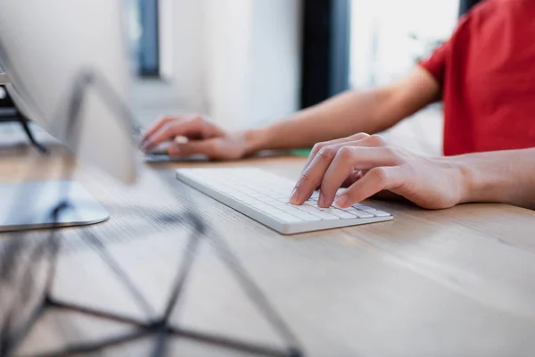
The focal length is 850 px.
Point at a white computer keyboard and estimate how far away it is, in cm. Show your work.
Location: (273, 200)
Edges: (176, 173), (389, 220)
Size in the image = √((389 − 176)² + (220 − 173)²) = 218 px
Physical size ≈ 21.0 cm
Distance = focal length × physical size / size in the image = 850 × 21.0 / 218 = 81.9 cm
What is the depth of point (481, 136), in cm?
112.3
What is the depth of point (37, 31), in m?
0.682
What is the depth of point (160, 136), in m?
1.110
